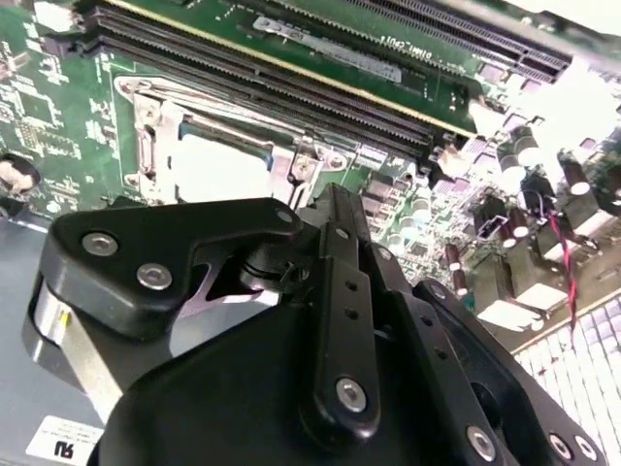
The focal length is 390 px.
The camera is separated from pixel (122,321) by 0.07 m.
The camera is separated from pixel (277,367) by 0.07 m.
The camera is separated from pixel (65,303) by 0.07 m.
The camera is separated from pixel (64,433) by 0.18 m.
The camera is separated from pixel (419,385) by 0.07 m.
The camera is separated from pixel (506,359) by 0.10 m.
